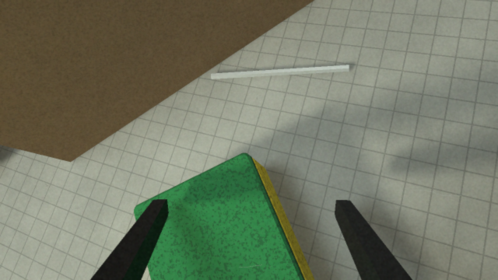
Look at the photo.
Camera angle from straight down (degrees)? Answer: approximately 22 deg
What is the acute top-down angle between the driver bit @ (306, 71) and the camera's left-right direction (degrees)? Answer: approximately 5 deg
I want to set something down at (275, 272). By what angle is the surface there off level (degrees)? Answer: approximately 0 deg
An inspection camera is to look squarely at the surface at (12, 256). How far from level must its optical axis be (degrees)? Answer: approximately 90 deg
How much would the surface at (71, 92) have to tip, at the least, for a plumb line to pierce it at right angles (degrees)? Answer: approximately 90 deg
